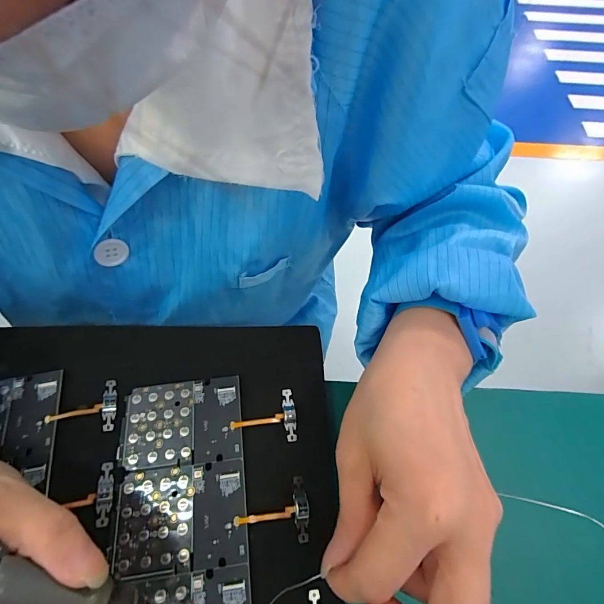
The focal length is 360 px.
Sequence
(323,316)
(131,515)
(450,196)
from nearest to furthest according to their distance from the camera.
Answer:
1. (131,515)
2. (450,196)
3. (323,316)

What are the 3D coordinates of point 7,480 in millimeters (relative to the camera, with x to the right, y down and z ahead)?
(-128, 77, 155)

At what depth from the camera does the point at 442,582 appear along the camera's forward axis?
140 millimetres

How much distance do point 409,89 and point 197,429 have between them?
0.239 metres

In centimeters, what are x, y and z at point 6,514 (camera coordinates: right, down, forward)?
(-12.2, 8.7, 14.6)

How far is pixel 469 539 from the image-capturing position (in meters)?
0.138

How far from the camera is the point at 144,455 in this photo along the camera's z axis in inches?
9.20

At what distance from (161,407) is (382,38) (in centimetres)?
25.5

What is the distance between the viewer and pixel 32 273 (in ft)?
0.739

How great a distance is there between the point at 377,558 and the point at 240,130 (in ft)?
0.649

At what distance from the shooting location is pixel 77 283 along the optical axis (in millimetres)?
235

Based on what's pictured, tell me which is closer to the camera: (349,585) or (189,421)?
(349,585)

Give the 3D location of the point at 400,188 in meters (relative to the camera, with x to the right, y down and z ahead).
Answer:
(0.060, -0.070, 0.221)

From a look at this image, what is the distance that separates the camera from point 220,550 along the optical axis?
0.692ft

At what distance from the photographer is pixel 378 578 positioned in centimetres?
14.4

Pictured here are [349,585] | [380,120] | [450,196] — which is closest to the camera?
[349,585]

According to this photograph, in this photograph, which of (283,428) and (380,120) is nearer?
(380,120)

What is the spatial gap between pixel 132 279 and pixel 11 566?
0.519 feet

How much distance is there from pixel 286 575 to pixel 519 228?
275mm

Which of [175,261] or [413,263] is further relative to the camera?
[175,261]

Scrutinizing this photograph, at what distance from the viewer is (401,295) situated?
200 millimetres

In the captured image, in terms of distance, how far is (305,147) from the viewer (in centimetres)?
17.6

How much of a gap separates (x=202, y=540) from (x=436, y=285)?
19.9 cm
